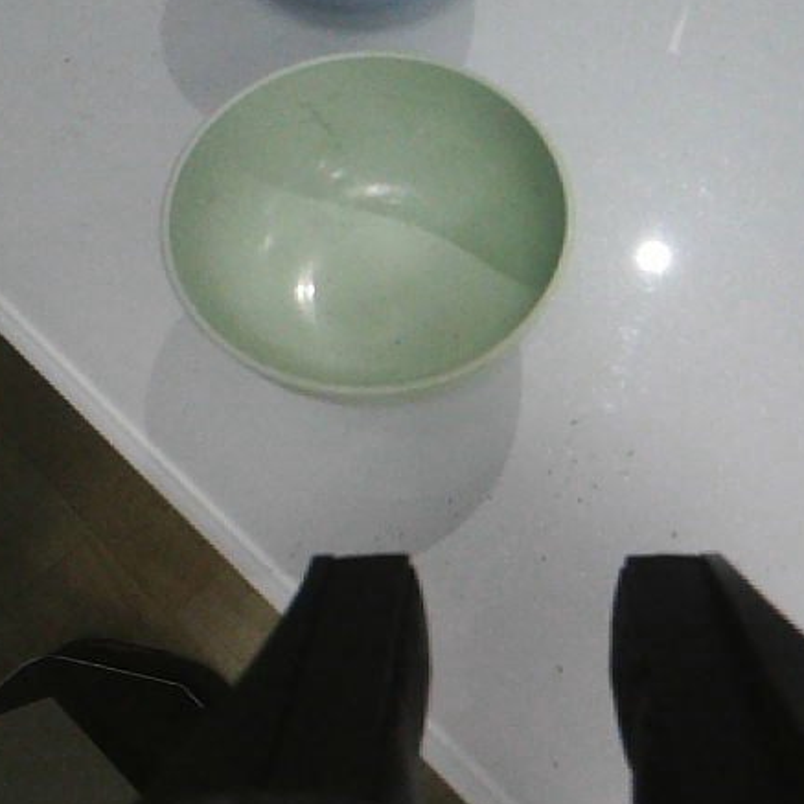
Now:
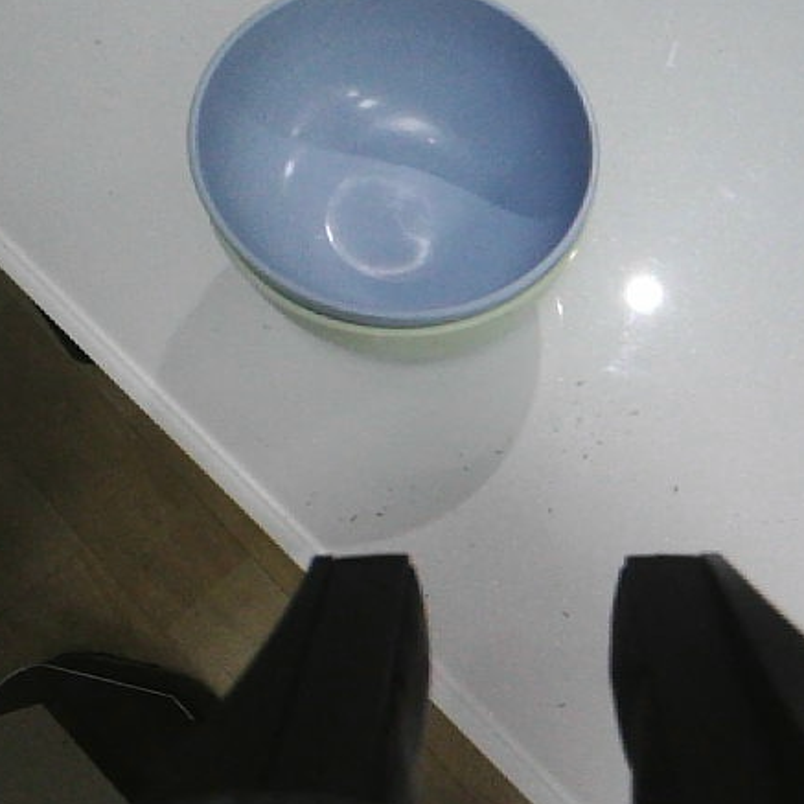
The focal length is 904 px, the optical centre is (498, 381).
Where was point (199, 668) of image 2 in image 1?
[209, 654]
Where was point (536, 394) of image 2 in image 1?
[526, 434]
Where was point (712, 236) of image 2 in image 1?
[710, 260]
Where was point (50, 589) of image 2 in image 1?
[59, 577]
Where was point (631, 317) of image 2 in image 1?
[625, 349]
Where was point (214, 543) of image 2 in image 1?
hidden
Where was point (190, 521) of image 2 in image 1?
hidden
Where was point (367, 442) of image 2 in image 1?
[353, 488]
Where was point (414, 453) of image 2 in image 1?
[402, 499]
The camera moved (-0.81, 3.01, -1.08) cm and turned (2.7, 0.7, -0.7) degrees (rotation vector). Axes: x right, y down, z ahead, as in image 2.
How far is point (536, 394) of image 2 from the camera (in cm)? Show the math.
Same point in image 1: (526, 434)
Lens distortion: small
Corrected for the turn = (526, 434) rotated by (-2.7, -0.7, 0.7) degrees = (514, 477)
Disparity in y = 477 - 394 = 83 px
Pixels from centre = 477 - 381 = 96 px
Depth = (focal length * move down - pixels from centre * move ahead) / disparity = (904 * 3.01 - 96 * (-1.08)) / 83 = (2721.04 - (-103.68)) / 83 = 2824.72 / 83 = 34.0 cm
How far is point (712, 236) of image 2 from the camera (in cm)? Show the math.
Same point in image 1: (710, 260)
Lens distortion: small
Corrected for the turn = (710, 260) rotated by (-2.7, -0.7, 0.7) degrees = (699, 306)
Disparity in y = 306 - 236 = 70 px
Pixels from centre = 306 - 381 = -75 px
Depth = (focal length * move down - pixels from centre * move ahead) / disparity = (904 * 3.01 - (-75) * (-1.08)) / 70 = (2721.04 - 81) / 70 = 2640.04 / 70 = 37.7 cm
